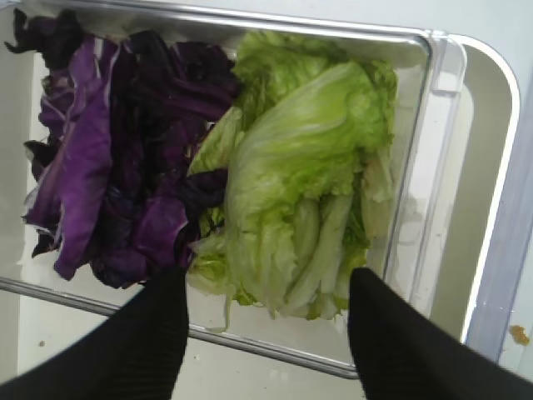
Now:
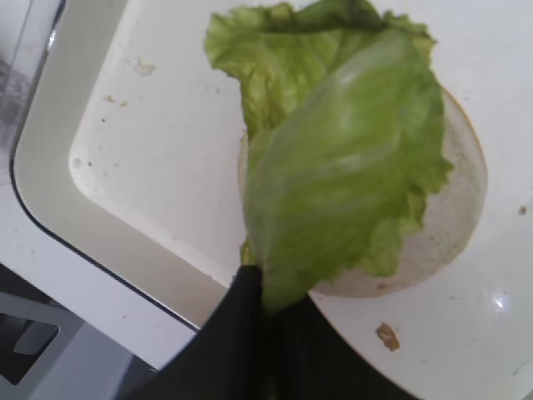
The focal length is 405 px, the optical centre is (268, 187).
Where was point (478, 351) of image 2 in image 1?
out of view
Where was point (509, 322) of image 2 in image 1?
out of view
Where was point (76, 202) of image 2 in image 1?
out of view
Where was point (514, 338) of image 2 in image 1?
out of view
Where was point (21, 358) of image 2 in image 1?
out of view
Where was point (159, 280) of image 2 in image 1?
out of view
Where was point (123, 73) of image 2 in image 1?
out of view
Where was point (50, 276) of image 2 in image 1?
out of view
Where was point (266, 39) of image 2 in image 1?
moved
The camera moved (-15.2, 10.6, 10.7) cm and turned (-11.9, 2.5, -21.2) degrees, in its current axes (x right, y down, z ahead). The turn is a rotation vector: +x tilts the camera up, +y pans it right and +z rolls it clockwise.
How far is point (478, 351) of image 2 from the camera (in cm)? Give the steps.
Match in image 1: out of view, so can't triangulate
Depth ≈ 17.6 cm
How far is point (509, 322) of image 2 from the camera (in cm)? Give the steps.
Match in image 1: out of view, so can't triangulate
Depth ≈ 16.9 cm
